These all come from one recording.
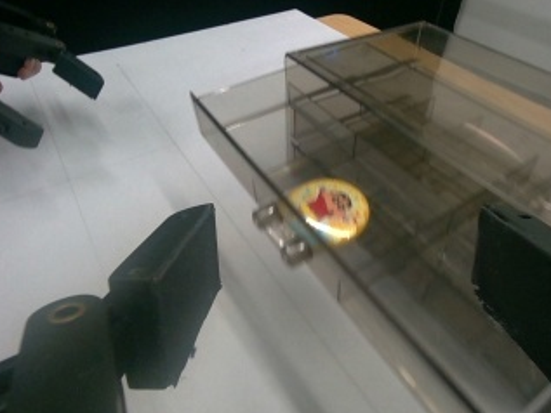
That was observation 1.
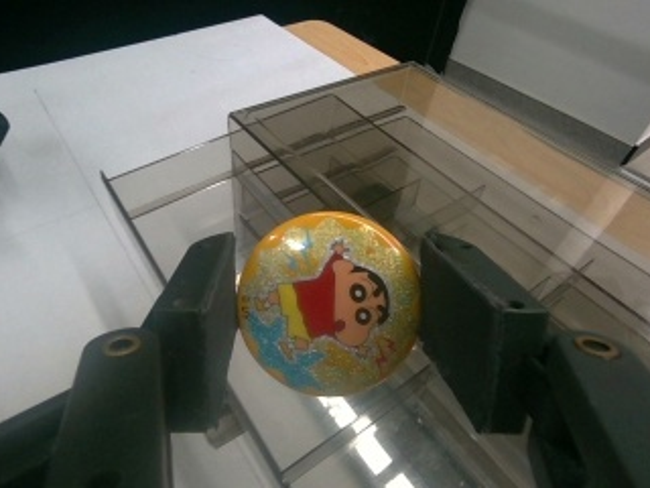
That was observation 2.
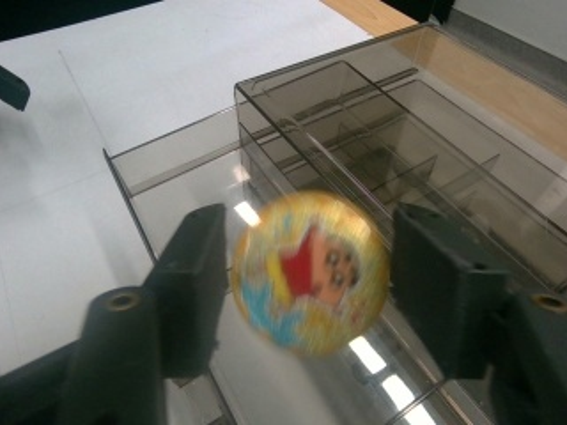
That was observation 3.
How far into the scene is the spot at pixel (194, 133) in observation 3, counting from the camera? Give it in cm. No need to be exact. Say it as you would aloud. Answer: eighteen centimetres
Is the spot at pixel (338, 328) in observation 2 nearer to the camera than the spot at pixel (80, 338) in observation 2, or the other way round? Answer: the spot at pixel (338, 328) in observation 2
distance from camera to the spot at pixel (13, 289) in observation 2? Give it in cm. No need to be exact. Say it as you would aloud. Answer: twenty-six centimetres
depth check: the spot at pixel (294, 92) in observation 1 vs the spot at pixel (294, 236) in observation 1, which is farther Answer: the spot at pixel (294, 92) in observation 1
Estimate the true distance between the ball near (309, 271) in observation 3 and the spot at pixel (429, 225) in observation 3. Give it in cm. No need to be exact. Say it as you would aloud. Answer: three centimetres
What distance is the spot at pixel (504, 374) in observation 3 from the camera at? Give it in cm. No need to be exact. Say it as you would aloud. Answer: seven centimetres
